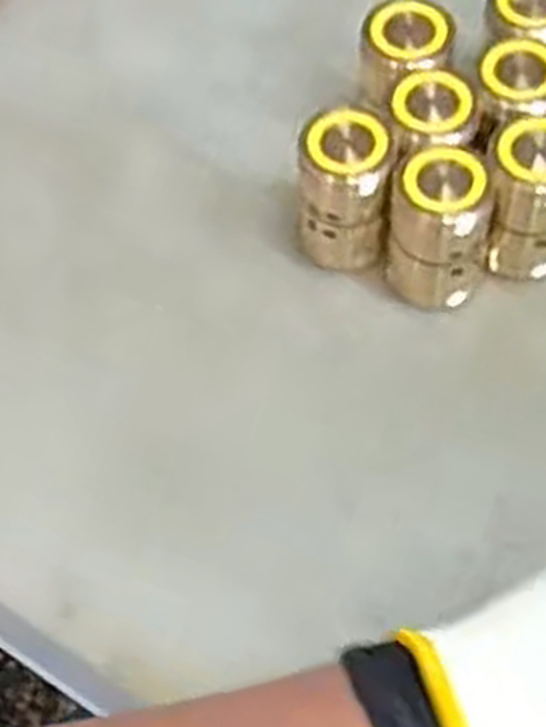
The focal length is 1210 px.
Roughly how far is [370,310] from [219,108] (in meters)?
0.13

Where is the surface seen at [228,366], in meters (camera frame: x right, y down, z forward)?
(-0.018, 0.002, 0.500)

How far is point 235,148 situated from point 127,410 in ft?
0.46

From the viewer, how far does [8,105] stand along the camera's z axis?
22.80 inches

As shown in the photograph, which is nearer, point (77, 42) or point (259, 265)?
point (259, 265)

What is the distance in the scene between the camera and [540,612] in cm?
35.9

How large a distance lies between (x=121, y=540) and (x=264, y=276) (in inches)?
5.25

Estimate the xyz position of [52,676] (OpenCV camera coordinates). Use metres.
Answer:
(-0.084, 0.119, 0.451)

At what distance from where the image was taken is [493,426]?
0.49 meters

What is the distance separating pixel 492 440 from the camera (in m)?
0.48

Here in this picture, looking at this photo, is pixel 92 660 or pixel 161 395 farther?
pixel 161 395

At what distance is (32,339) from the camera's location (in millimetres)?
515

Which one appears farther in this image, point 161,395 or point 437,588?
point 161,395

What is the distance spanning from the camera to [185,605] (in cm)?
44.3

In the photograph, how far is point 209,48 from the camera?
590mm

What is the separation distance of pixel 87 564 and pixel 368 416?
12.7 centimetres

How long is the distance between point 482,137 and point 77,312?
7.24 inches

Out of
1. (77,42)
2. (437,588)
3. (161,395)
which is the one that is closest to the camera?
(437,588)

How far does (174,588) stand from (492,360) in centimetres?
16.3

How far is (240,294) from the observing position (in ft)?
1.70

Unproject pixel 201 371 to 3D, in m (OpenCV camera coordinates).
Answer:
(-0.030, 0.004, 0.499)

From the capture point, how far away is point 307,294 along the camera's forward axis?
0.52 meters

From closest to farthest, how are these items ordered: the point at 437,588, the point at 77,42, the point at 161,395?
1. the point at 437,588
2. the point at 161,395
3. the point at 77,42
